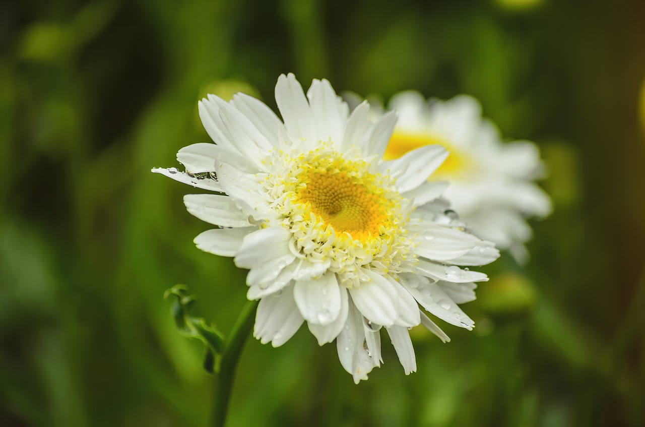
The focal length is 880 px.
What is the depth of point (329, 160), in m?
0.188
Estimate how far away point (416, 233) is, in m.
0.186
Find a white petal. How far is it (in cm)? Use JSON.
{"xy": [354, 346], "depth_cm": 16.8}
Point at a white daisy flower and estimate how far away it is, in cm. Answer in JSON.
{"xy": [328, 221], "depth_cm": 18.4}
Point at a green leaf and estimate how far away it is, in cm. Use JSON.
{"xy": [195, 325], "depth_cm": 17.5}
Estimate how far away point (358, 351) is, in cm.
16.8
